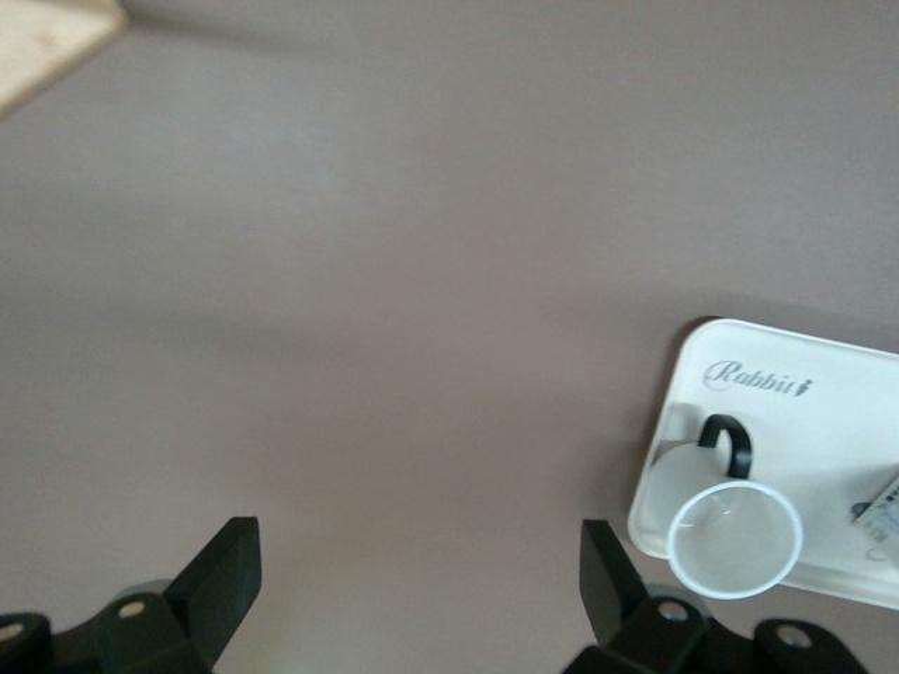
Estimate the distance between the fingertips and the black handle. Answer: about 13.3 inches
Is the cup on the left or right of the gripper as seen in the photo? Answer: right
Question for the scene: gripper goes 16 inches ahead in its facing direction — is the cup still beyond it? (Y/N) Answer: N
